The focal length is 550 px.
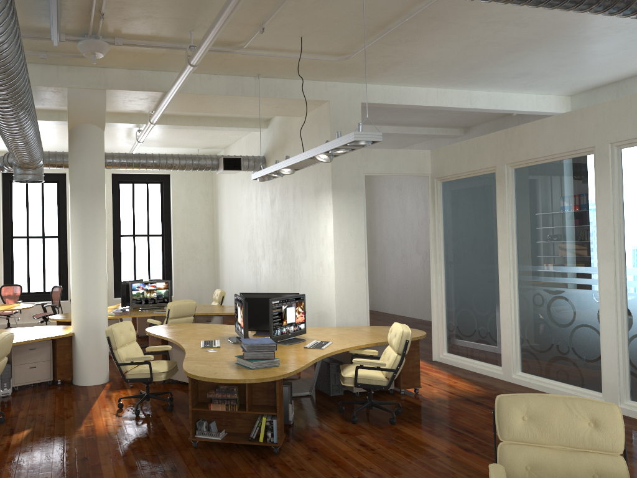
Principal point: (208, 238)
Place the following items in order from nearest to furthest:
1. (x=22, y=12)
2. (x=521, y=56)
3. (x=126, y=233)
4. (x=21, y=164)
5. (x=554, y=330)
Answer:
1. (x=22, y=12)
2. (x=554, y=330)
3. (x=521, y=56)
4. (x=21, y=164)
5. (x=126, y=233)

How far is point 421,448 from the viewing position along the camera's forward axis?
5.10 metres

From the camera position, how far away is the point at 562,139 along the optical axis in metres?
6.60

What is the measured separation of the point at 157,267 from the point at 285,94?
15.4 meters

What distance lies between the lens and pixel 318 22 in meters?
6.27

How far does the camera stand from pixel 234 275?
13.4 m

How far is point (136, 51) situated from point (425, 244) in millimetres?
9510

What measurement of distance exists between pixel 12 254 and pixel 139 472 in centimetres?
1054

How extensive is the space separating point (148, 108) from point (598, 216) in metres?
6.18

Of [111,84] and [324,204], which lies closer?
[111,84]

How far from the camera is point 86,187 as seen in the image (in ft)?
25.7

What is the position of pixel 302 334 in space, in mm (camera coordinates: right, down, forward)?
(1175, 1197, 6916)

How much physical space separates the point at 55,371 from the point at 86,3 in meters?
4.93

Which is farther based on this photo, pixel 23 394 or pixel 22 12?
pixel 23 394

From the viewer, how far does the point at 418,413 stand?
6152 mm

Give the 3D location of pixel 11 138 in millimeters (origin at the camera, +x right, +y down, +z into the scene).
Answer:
(-2463, -1257, 6905)

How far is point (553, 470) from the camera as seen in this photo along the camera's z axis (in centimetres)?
297

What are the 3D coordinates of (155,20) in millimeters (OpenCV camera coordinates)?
(-582, -2427, 6124)

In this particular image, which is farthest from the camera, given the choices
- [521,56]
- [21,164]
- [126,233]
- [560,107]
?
[126,233]

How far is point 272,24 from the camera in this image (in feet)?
20.7

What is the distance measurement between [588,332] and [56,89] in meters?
7.34

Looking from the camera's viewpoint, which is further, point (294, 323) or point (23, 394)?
point (23, 394)

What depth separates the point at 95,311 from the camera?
7.83 metres
